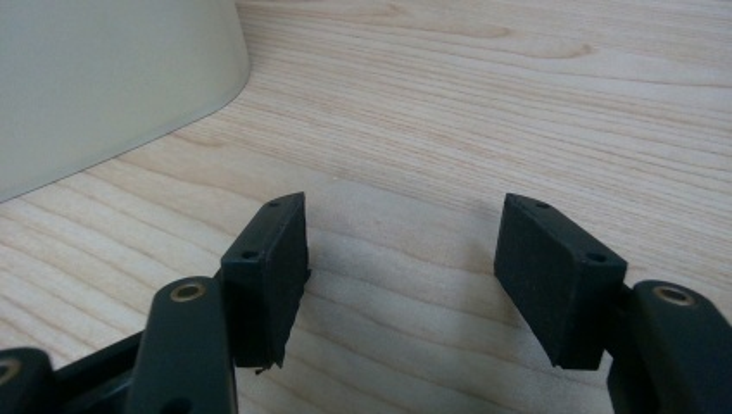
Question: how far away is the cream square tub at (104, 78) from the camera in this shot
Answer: roughly 11.0 centimeters

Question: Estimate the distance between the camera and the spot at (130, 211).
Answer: roughly 12.0 centimeters

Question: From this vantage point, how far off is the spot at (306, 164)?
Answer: roughly 12.8 centimeters

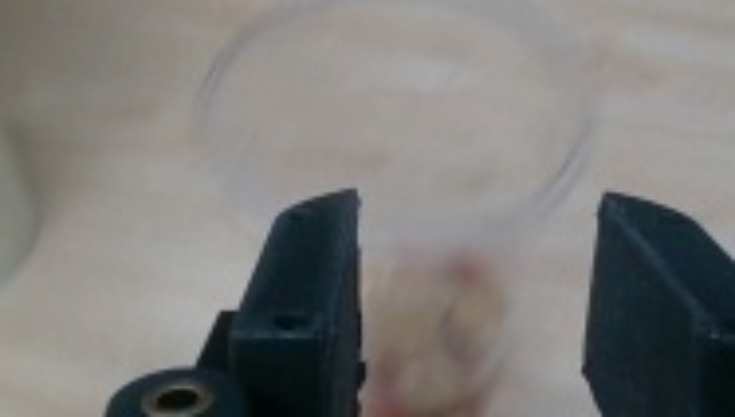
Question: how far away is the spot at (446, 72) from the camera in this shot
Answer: roughly 30.1 centimeters

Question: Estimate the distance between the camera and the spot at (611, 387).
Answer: roughly 9.6 centimeters

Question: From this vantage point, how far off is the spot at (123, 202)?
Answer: roughly 26.7 centimeters

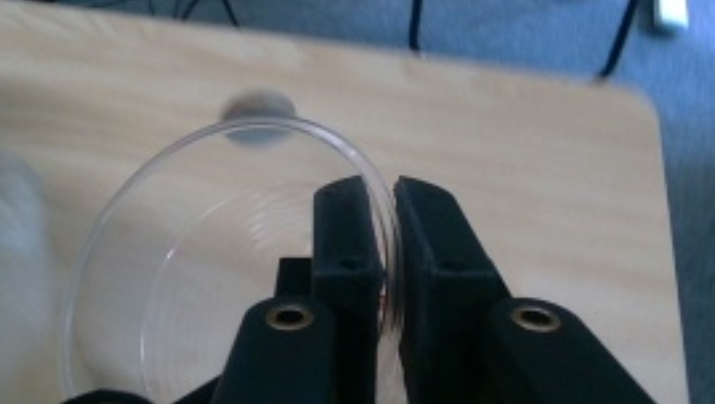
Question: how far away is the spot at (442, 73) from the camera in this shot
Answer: roughly 40.4 centimeters

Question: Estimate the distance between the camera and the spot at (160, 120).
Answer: roughly 37.5 centimeters

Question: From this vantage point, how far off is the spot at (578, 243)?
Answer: roughly 31.9 centimeters

